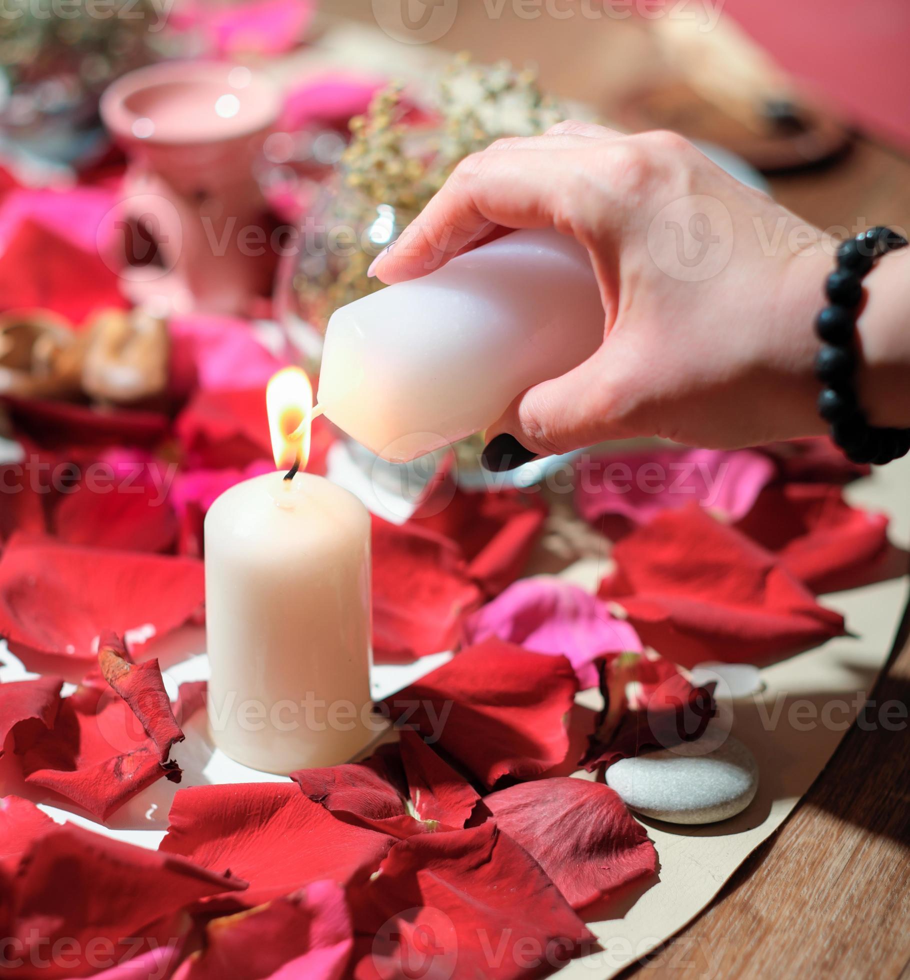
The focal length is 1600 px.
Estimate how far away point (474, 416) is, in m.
0.39
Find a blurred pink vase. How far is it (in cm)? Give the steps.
Pixel: (191, 185)
Edge pixels: (187, 62), (195, 311)
Span in the image = √((195 − 187)² + (311 − 62)²) = 249 px
Physical span ≈ 9.2 cm
Distance from the camera = focal length × physical span ÷ span in the image = 1600 × 9.2 ÷ 249 = 59.1 cm
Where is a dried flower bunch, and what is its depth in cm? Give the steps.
Pixel: (412, 168)
Edge pixels: (295, 291), (508, 64)
Span in the image = √((508 − 295)² + (291 − 64)²) = 311 px
Physical span ≈ 9.6 cm
Distance from the camera = focal length × physical span ÷ span in the image = 1600 × 9.6 ÷ 311 = 49.4 cm
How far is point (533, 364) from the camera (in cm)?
38.8
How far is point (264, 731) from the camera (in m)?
0.40
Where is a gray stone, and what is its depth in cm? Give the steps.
Pixel: (689, 780)
Edge pixels: (610, 786), (757, 776)
Span in the image = √((757 − 610)² + (786 − 776)²) = 147 px
Physical span ≈ 3.7 cm
Distance from the camera = focal length × physical span ÷ span in the image = 1600 × 3.7 ÷ 147 = 40.3 cm
